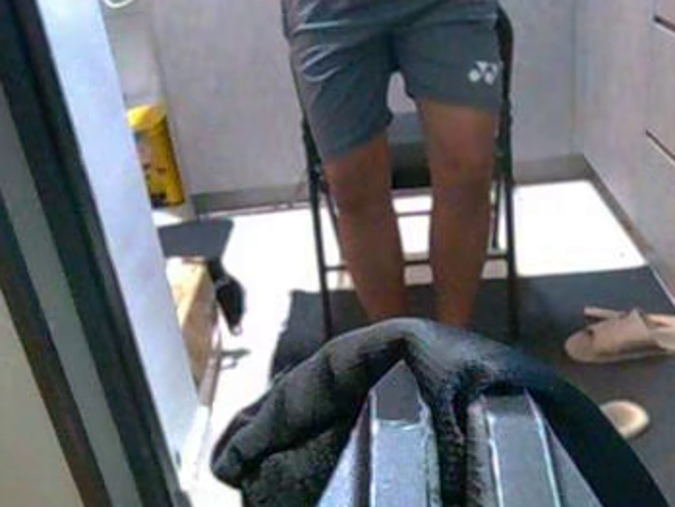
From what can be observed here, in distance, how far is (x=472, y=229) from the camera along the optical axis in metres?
1.317

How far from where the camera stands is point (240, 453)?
140 mm

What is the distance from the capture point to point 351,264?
1384 mm

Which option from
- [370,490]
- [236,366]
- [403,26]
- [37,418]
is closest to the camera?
[370,490]

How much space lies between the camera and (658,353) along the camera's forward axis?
1517 mm

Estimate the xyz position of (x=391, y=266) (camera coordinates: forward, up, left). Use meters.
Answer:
(1.374, -0.024, -0.095)

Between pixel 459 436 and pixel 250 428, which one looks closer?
pixel 459 436

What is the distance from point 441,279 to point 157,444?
21.63 inches

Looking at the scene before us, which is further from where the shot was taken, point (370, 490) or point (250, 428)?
point (250, 428)

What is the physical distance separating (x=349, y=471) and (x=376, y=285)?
1.296 metres

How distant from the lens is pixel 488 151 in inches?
49.68

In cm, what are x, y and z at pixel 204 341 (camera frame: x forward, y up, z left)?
(151.0, -17.1, 25.6)

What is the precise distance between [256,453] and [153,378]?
1059 millimetres

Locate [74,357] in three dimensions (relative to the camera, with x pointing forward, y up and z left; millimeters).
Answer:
(1000, -133, 335)

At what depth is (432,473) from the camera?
0.080 metres

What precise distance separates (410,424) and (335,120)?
1199 millimetres

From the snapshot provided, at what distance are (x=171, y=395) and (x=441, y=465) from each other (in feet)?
3.881

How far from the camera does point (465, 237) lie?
1.320 m

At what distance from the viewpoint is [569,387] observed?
0.108 m

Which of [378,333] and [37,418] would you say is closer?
[378,333]

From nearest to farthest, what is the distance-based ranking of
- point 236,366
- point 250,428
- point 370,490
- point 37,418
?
point 370,490
point 250,428
point 37,418
point 236,366

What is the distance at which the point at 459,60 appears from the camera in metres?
1.211

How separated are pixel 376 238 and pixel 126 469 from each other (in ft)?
1.798
